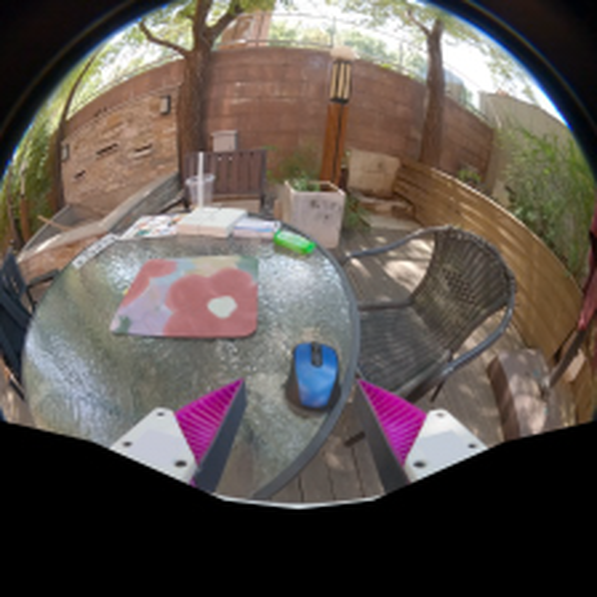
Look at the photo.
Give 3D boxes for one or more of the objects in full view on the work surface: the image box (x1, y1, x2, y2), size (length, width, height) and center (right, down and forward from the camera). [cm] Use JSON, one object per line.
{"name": "blue computer mouse", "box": [285, 341, 341, 410], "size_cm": [7.8, 5.9, 3.3], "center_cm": [1.5, 9.0, 25.8]}

